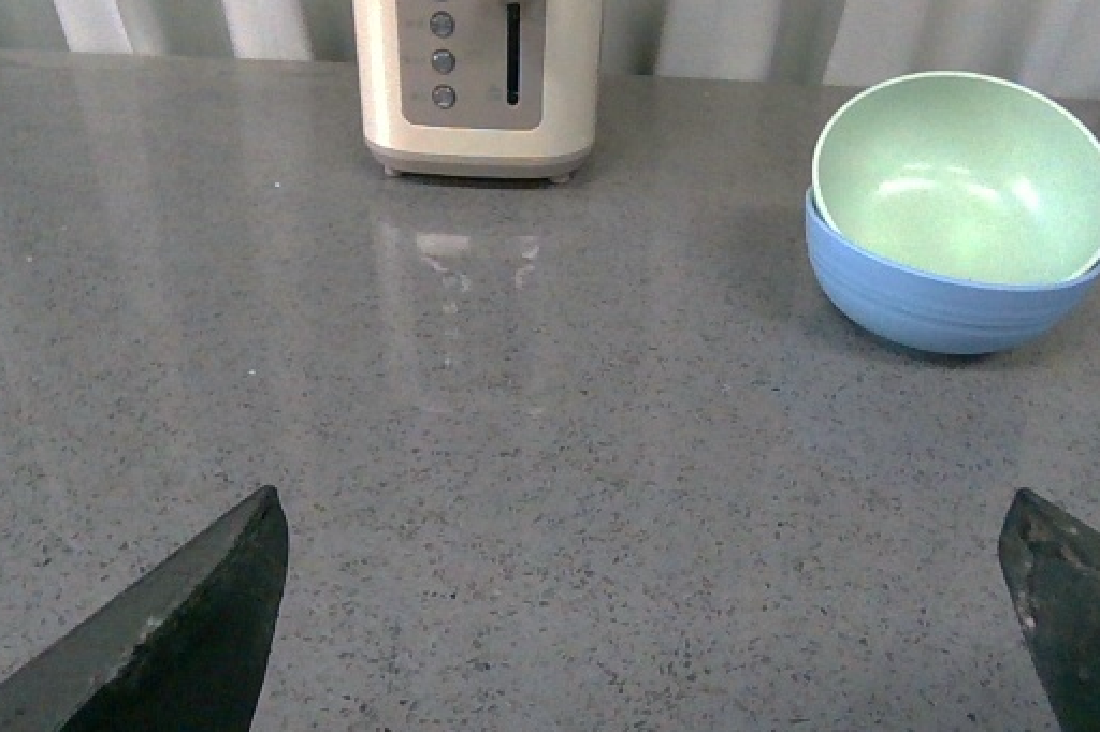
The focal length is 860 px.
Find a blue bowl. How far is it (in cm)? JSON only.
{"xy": [922, 310], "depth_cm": 36.5}
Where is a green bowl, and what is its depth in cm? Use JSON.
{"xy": [954, 174], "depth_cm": 43.4}
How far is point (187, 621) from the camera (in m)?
0.076
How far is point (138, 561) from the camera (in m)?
0.280
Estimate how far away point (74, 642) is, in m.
0.072
